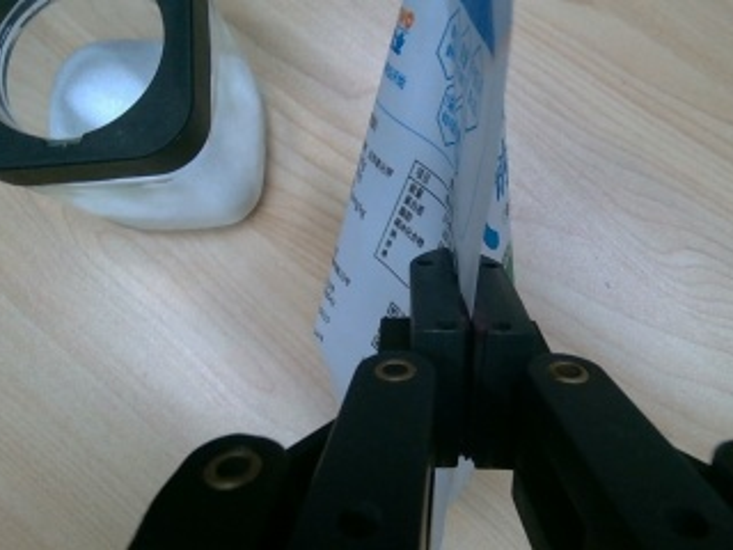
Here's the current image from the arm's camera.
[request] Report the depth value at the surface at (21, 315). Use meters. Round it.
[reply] About 0.23 meters.
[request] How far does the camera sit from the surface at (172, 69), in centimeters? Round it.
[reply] About 15 centimeters.
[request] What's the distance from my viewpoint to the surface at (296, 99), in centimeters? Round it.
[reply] About 23 centimeters.
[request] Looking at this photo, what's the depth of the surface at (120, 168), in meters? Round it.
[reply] About 0.15 meters.
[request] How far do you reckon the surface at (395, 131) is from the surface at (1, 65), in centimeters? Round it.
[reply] About 13 centimeters.
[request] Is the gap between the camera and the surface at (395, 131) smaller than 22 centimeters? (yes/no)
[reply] Yes.
